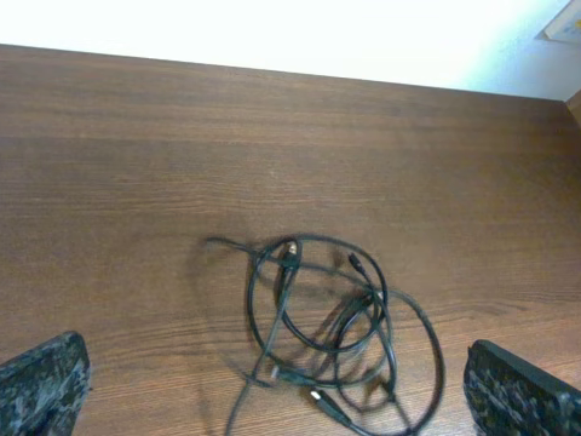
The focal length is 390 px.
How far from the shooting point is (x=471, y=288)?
541 mm

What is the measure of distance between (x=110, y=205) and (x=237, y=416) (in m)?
0.264

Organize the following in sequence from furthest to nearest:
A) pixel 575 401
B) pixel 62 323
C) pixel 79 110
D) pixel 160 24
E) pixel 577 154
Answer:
1. pixel 577 154
2. pixel 160 24
3. pixel 79 110
4. pixel 62 323
5. pixel 575 401

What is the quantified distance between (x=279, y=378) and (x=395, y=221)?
27.2 centimetres

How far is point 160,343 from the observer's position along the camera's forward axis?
38.9 cm

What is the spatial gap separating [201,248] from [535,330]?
46.4 cm

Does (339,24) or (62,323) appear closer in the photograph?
(62,323)

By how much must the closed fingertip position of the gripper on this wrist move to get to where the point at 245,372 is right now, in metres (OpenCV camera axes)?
(-0.044, 0.124, 0.306)

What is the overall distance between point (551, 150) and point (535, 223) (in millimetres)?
207

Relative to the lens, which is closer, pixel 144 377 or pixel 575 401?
pixel 575 401

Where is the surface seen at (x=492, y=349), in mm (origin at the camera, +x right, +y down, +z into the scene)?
(45, 30, 88)

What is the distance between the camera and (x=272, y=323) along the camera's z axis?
0.434 m

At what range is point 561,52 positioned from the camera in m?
0.724

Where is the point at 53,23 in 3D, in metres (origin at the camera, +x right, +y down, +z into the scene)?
(-0.300, -0.246, 0.490)

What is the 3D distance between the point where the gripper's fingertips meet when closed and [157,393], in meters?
0.327

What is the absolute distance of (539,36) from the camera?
0.676m

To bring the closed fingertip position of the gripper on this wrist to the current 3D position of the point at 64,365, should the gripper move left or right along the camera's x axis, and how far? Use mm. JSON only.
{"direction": "left", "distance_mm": 46}

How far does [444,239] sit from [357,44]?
0.329 m

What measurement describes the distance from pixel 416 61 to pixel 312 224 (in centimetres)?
37.3

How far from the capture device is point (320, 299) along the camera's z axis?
0.464m

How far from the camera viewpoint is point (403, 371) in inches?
17.85

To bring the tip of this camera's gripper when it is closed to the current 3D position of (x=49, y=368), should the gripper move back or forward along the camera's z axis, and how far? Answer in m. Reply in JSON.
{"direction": "back", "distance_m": 0.019}

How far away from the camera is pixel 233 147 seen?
53.1 centimetres

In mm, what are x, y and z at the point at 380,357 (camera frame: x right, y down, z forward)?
(104, 161, 453)

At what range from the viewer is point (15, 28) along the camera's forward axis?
0.485m

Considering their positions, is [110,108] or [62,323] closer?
[62,323]

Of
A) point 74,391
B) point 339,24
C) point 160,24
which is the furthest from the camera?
point 339,24
